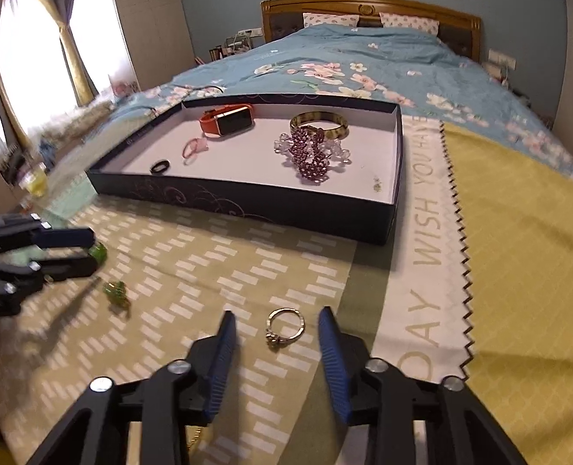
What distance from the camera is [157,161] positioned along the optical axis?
269 mm

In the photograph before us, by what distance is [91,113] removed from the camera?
1608 millimetres

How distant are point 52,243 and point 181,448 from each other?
0.691 feet

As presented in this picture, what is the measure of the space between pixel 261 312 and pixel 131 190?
0.173 m

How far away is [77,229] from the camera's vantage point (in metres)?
0.173

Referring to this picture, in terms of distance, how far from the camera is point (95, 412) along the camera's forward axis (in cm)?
4.5

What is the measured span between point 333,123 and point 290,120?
5.1 centimetres

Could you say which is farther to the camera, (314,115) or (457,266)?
(314,115)

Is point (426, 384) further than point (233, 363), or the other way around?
point (233, 363)

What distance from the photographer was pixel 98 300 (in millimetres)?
145

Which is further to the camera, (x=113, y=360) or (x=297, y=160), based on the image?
(x=297, y=160)

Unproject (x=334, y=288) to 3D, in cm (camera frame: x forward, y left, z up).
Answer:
(13.9, -2.6, -3.0)

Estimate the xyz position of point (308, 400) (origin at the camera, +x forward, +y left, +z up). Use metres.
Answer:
(0.099, -0.010, -0.073)

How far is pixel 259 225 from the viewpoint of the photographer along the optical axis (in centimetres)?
17.9

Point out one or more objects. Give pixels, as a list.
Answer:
- silver ring (285, 328)

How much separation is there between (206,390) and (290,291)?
0.263 feet

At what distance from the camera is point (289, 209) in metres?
0.162

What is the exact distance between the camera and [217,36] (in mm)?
2132
